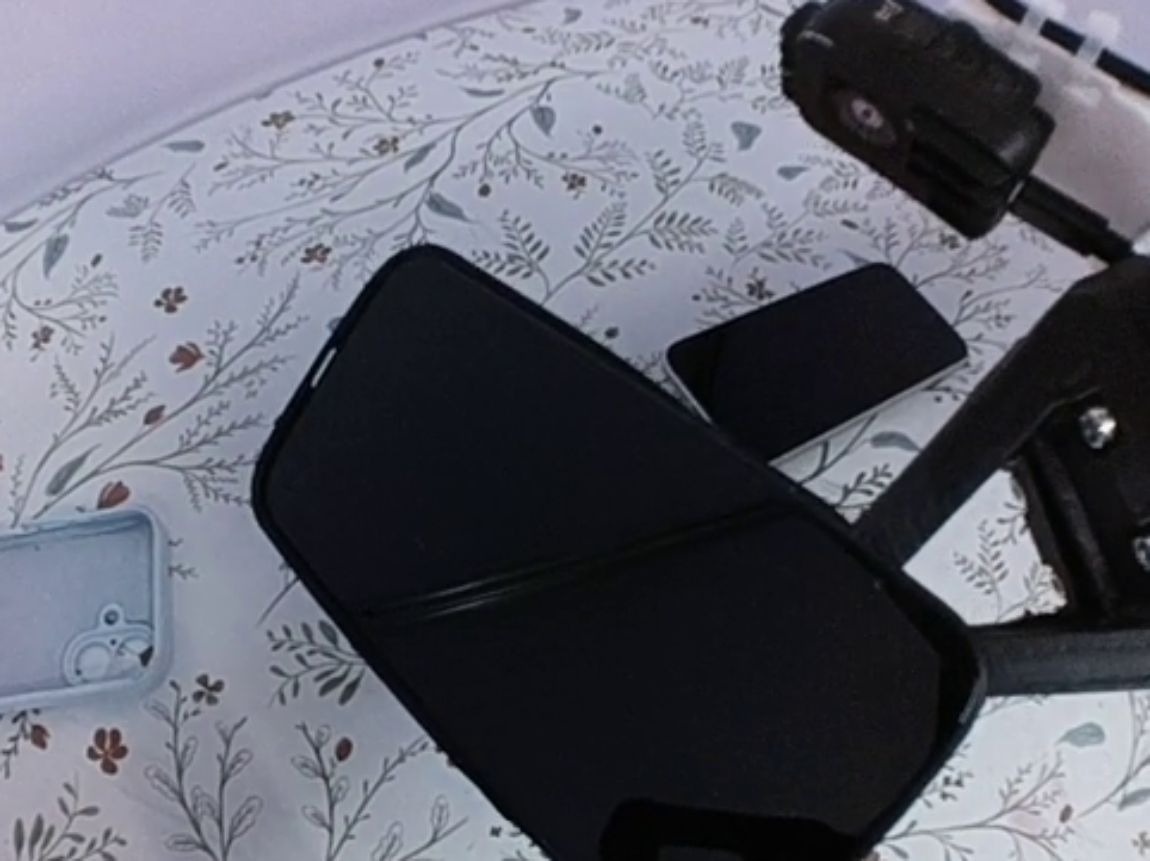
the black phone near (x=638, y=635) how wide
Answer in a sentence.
From the image, the width of the black phone near (x=638, y=635) is estimated at 7.5 cm.
